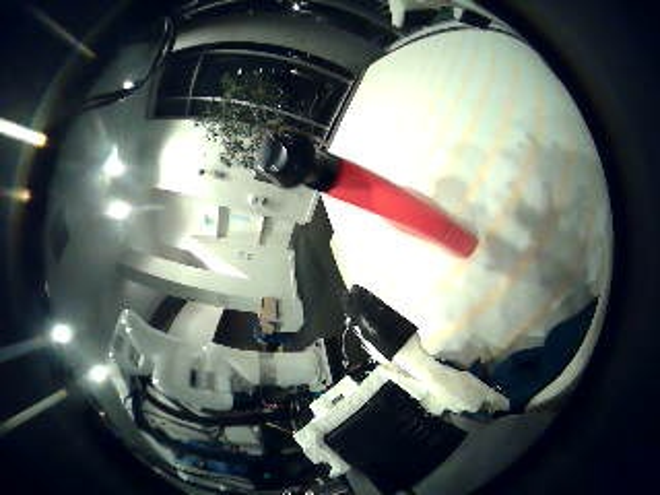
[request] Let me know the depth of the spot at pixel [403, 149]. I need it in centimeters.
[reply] about 34.0 centimeters
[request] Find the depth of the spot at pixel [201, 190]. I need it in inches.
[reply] about 101.1 inches
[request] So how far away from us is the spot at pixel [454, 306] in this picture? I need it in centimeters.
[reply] about 17.8 centimeters
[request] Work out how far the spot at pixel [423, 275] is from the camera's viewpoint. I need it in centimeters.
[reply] about 24.2 centimeters
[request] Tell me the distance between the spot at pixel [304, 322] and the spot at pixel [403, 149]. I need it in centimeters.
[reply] about 290.0 centimeters
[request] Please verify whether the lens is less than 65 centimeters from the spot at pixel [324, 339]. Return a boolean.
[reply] true
